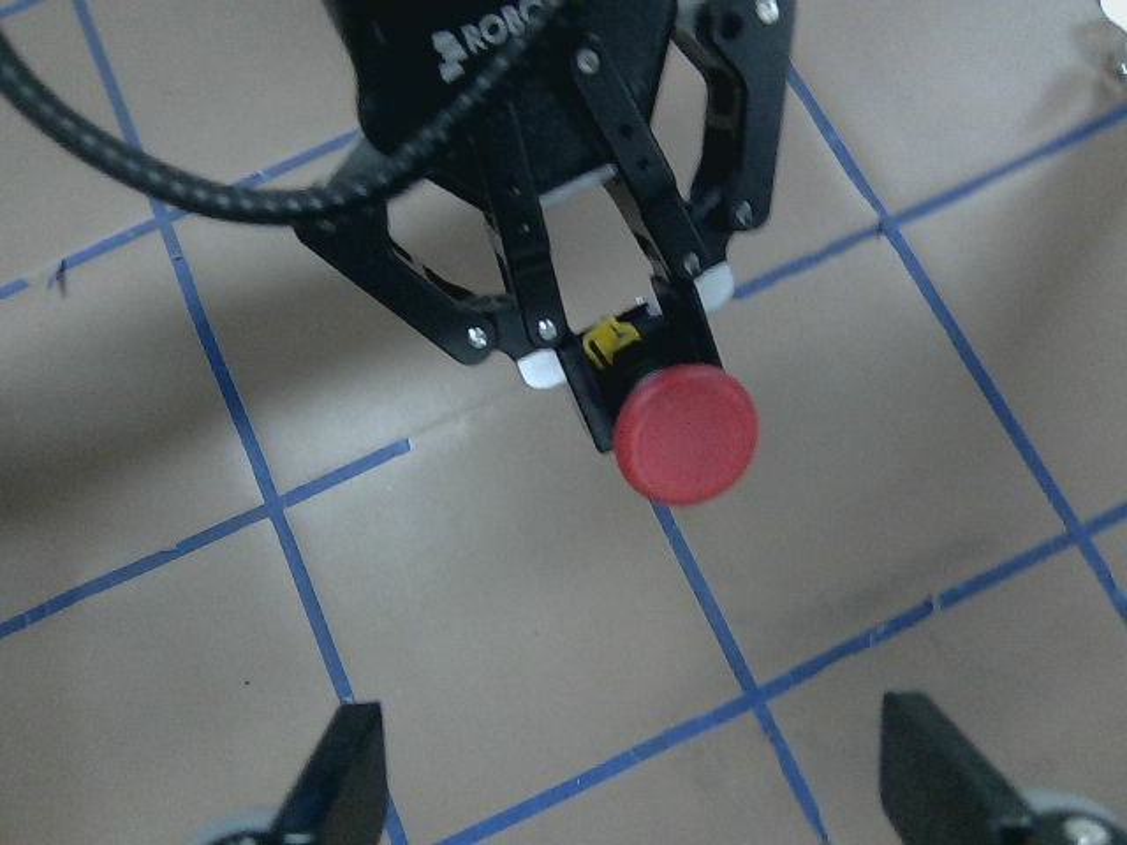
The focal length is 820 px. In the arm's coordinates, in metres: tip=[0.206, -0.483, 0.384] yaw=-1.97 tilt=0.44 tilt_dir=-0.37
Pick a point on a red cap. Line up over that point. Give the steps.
Red cap: pixel (687, 432)
Spot straight below the gripper: (599, 709)
Gap right in the picture ≈ 0.022 m
Gap up in the picture ≈ 0.074 m
Picture right, in the arm's axes = (cos(yaw), sin(yaw)) = (cos(-1.97), sin(-1.97)) = (-0.389, -0.921)
Picture up, in the arm's axes = (-sin(yaw), cos(yaw)) = (0.921, -0.389)
Move = gap right * picture right + gap up * picture up = 0.022 * (-0.389, -0.921) + 0.074 * (0.921, -0.389) = (0.060, -0.049) m
Goal = tip + move = (0.206, -0.483) + (0.060, -0.049) = (0.266, -0.532) m
Length of the move = sqrt(0.060^2 + (-0.049)^2) = 0.077 m
Lined up before moving (within 0.02 m)? 0.077 >= 0.02, so no
